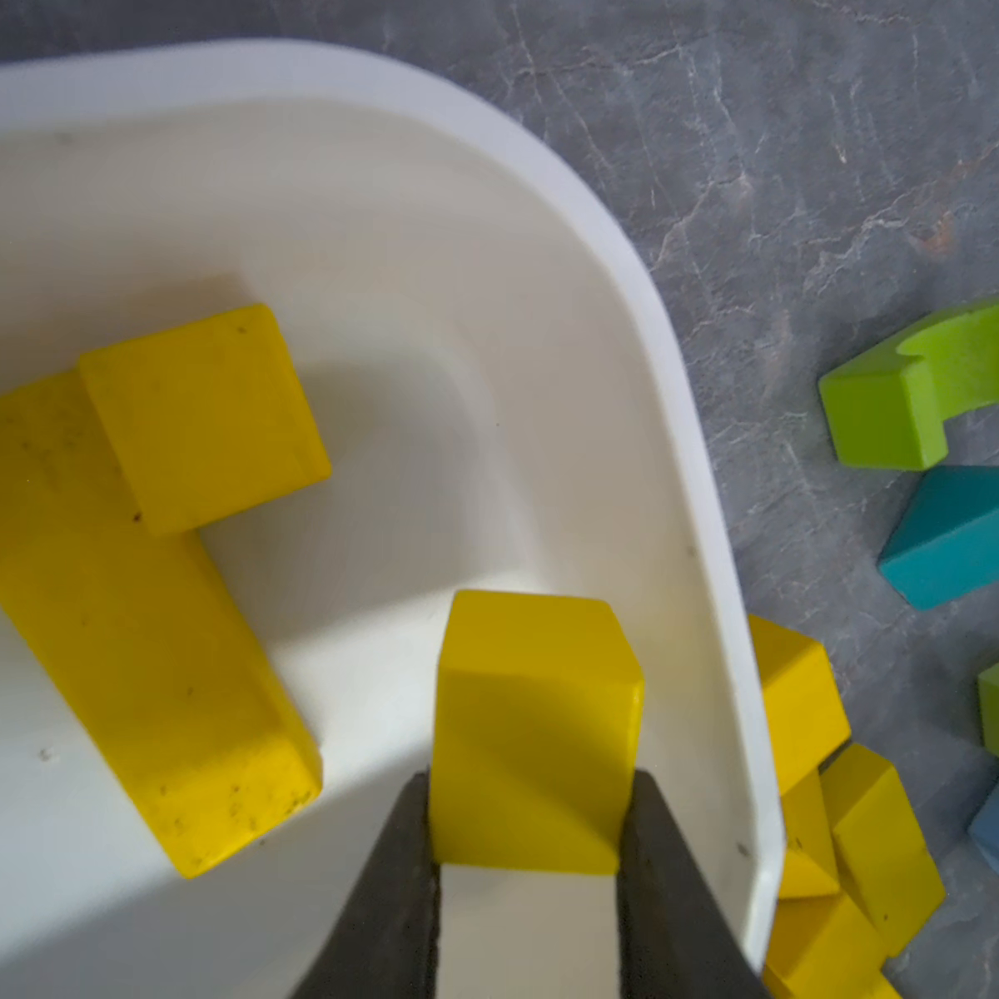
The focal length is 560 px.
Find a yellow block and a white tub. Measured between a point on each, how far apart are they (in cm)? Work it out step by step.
Yellow block: at (533, 693), depth ≈ 7.7 cm
White tub: at (659, 346), depth ≈ 8.5 cm
Difference across the image ≈ 5.0 cm
Depth difference = 8.5 - 7.7 = 0.8 cm
Distance = √(difference across the image² + depth difference²) = √(5.0² + 0.8²) = 5.1 cm
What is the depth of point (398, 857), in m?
0.07
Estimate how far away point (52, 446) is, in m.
0.10
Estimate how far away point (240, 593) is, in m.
0.12
